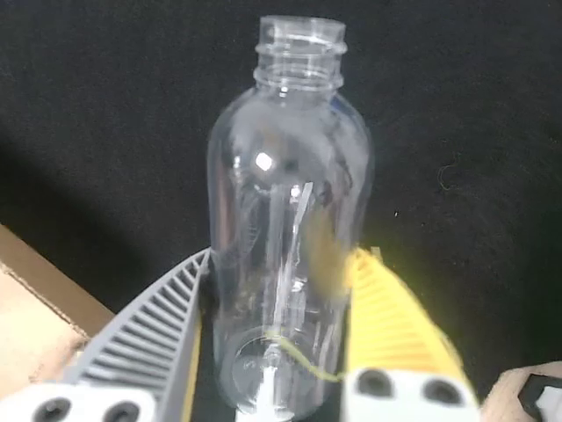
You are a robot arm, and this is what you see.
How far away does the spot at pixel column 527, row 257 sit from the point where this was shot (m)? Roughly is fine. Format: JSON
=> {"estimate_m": 0.20}
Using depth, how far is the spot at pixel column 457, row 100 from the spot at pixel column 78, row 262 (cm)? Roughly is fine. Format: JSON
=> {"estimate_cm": 22}
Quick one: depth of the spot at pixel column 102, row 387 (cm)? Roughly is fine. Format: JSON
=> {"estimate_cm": 8}
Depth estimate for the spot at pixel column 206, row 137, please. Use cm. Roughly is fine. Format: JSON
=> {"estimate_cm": 22}
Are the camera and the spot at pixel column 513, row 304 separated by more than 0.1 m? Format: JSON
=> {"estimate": true}
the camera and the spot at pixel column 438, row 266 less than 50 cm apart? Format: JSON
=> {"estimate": true}
